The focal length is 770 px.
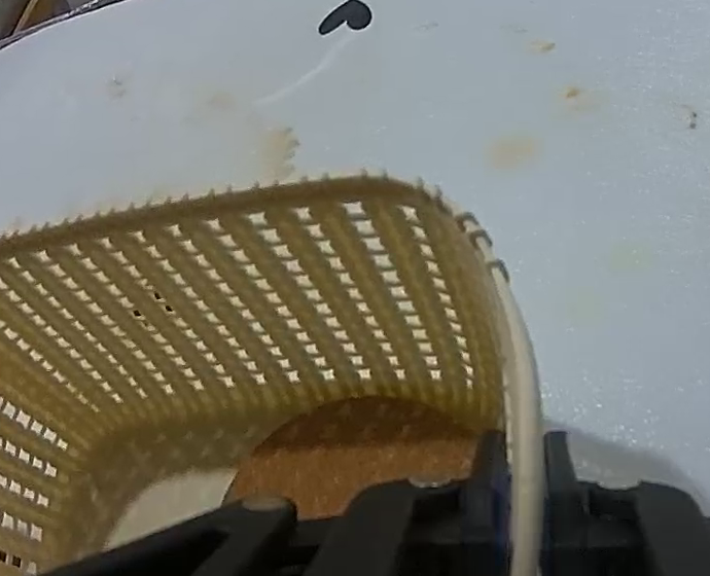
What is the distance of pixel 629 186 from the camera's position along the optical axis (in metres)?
0.256

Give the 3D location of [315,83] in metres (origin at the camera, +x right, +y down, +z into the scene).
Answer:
(-0.020, -0.092, 0.343)

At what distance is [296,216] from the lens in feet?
0.511

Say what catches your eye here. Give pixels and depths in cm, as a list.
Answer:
- basket (183, 328): 19.2 cm
- brown cork-like disc (358, 462): 20.9 cm

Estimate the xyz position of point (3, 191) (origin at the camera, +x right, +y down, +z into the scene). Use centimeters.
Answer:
(-19.8, -5.0, 39.2)

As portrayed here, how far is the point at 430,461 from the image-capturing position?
197mm

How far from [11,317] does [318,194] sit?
0.106 m

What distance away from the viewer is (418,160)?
0.296 m

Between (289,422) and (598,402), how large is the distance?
0.093 m

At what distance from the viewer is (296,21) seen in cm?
37.6

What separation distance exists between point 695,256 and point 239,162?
7.71 inches

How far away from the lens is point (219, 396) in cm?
22.3

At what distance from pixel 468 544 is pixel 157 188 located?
287 millimetres

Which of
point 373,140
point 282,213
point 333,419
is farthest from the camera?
point 373,140

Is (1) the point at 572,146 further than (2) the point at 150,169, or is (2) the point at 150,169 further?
(2) the point at 150,169

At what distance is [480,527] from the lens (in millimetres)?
87

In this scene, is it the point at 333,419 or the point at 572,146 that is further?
the point at 572,146

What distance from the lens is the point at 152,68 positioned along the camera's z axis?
1.314 ft
